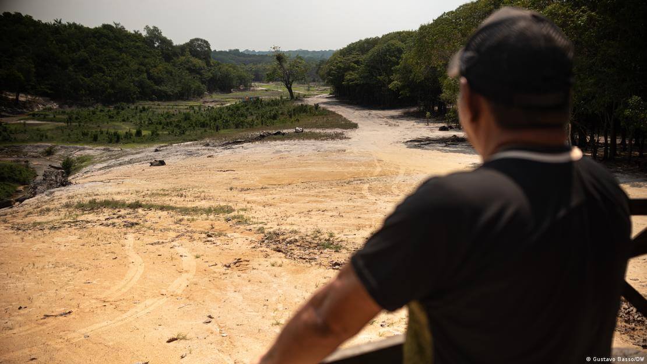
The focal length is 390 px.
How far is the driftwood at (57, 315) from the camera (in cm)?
469.5
